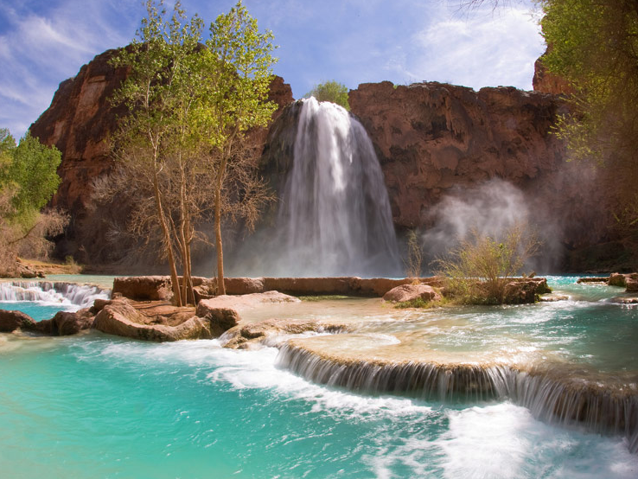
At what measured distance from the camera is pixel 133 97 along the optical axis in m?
10.6

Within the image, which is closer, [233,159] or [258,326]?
[258,326]

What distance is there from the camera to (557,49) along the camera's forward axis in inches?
435

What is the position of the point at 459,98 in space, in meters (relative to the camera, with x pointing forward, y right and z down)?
(29.97, 8.77, -8.82)

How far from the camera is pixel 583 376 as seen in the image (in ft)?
15.5

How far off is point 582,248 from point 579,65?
23.0 metres

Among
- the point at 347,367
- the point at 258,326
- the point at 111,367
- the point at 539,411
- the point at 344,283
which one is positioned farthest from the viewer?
the point at 344,283

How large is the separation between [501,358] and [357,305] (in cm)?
612

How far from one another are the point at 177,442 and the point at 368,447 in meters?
1.72

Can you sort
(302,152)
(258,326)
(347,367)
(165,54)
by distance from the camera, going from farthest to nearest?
1. (302,152)
2. (165,54)
3. (258,326)
4. (347,367)

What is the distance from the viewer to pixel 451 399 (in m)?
5.08

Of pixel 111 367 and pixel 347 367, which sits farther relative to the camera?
pixel 111 367

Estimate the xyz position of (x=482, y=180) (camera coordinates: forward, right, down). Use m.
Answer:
(29.96, 10.23, -3.70)

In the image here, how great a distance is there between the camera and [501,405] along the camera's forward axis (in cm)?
488

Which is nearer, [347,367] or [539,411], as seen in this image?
[539,411]

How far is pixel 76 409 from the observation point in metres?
5.20

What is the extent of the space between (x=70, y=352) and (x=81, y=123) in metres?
35.6

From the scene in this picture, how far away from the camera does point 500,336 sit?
701cm

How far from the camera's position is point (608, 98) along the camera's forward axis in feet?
25.9

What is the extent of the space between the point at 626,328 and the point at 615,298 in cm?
466

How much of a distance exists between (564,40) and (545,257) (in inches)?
851

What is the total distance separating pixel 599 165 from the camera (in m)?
9.77

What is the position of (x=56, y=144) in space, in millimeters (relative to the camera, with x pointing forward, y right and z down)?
(39946, -21791, -7864)
